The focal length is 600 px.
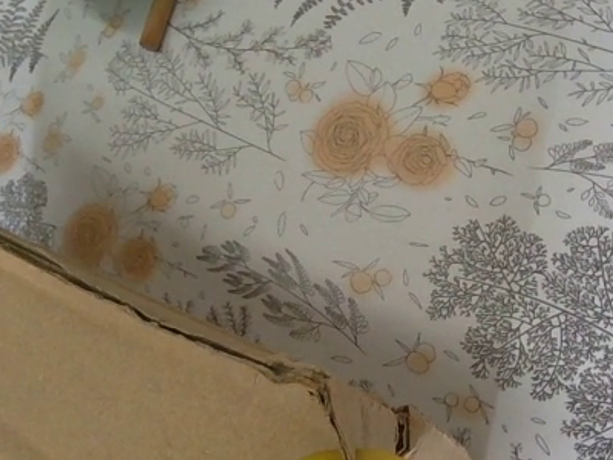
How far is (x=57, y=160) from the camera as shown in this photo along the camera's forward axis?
0.401 m

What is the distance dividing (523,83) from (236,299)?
181 millimetres

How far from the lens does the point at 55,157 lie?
0.403m

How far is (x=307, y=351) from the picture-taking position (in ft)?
0.972

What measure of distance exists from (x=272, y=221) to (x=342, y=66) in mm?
93

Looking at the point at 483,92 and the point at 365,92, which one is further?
the point at 365,92

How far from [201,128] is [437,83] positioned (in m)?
0.140

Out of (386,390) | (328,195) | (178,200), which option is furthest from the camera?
(178,200)

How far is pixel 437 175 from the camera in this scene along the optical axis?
0.956ft

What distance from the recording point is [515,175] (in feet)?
0.904

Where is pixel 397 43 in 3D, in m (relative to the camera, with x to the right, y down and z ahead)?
(0.049, -0.099, 0.319)

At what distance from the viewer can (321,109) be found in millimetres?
328

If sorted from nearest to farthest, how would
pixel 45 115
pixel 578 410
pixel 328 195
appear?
1. pixel 578 410
2. pixel 328 195
3. pixel 45 115

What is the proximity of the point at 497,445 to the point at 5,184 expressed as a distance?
353mm

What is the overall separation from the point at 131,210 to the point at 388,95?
167mm

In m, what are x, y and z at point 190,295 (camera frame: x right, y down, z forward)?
(-0.063, 0.036, 0.333)

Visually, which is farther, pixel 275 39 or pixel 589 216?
pixel 275 39

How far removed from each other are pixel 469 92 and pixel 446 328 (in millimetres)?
117

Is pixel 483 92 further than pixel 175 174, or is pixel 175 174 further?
pixel 175 174

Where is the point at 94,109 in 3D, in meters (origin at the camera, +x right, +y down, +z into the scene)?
(-0.137, -0.078, 0.400)

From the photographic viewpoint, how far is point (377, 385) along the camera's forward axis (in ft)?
0.910

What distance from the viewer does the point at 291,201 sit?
0.321 metres

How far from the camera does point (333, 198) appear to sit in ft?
1.022
